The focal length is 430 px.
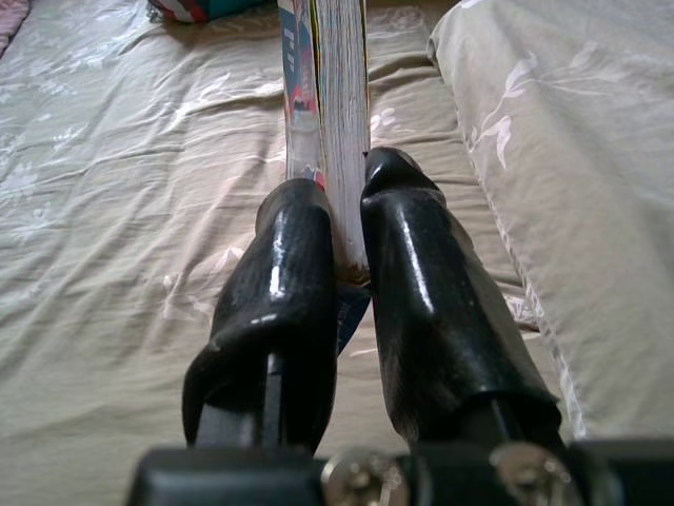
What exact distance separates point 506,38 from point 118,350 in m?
0.556

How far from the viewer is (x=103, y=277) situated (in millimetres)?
505

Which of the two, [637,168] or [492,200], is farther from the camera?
[492,200]

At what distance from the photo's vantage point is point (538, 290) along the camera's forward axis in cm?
35.8

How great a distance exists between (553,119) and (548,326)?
196 millimetres

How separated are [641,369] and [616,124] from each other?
22.0cm

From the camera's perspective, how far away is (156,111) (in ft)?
2.286

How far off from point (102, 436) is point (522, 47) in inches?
23.35

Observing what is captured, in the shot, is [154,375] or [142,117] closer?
[154,375]

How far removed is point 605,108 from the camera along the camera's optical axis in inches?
15.17

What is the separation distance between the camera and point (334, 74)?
91 mm

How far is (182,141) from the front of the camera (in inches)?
25.31

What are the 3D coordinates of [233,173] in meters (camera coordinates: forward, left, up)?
(0.585, 0.138, 0.106)

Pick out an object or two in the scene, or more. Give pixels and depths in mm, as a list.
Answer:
- pages (339, 95): 91 mm

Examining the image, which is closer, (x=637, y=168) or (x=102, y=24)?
(x=637, y=168)

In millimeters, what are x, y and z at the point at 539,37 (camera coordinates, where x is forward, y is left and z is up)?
(466, -234, 239)

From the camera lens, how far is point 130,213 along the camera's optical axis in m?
0.567

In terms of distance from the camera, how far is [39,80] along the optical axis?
80.6cm
